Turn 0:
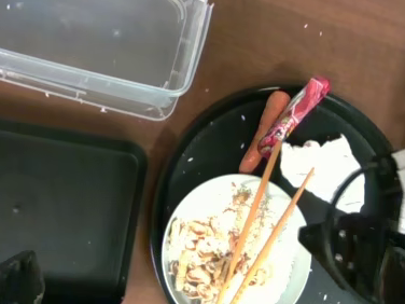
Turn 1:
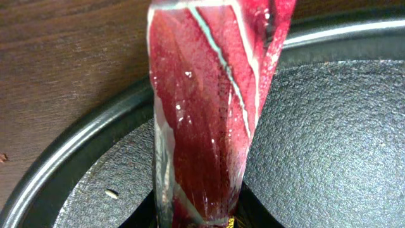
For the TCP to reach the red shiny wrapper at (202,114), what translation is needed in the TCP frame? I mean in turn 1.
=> right by 0.0 inches, up by 1.8 inches, back by 0.6 inches
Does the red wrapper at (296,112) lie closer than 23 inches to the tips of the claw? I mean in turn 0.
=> yes
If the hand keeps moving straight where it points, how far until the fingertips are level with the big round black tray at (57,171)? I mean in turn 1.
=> 0.5 inches
